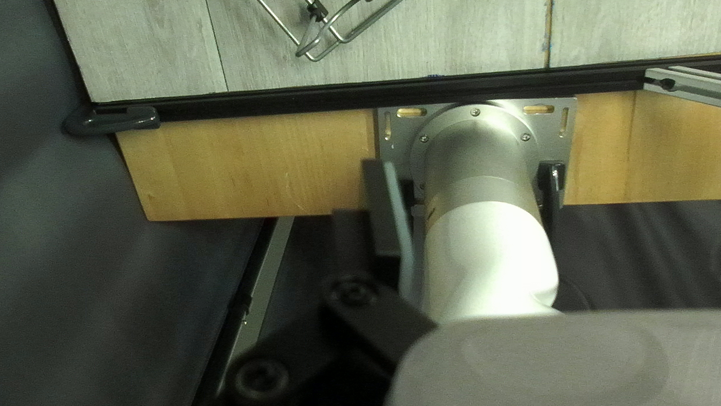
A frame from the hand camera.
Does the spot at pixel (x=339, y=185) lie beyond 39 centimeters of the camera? yes
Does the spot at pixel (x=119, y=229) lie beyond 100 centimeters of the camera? no
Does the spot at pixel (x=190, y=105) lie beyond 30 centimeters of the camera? yes
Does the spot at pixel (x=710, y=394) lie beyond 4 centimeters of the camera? yes
